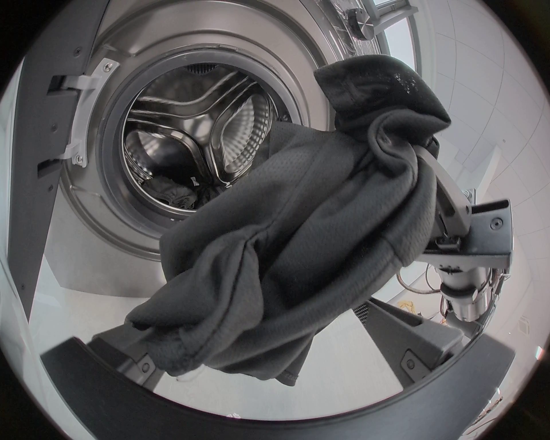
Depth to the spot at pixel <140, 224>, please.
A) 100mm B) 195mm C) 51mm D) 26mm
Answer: B
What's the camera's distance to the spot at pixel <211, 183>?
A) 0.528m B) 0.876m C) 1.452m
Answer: A
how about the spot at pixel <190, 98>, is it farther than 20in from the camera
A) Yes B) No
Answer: B
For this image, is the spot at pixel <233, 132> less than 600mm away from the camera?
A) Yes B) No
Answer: A
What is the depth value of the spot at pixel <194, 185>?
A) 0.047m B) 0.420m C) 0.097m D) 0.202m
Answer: B
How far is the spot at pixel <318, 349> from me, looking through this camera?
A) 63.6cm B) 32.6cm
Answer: A
